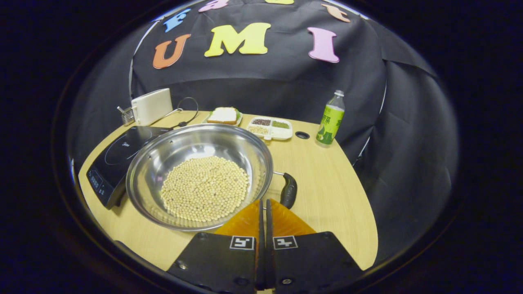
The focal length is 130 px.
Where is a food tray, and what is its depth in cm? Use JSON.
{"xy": [276, 133], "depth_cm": 44.4}
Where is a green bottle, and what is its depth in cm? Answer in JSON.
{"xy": [335, 107], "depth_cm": 32.8}
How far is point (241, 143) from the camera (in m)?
0.289
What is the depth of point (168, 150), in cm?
25.5
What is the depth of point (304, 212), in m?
0.209
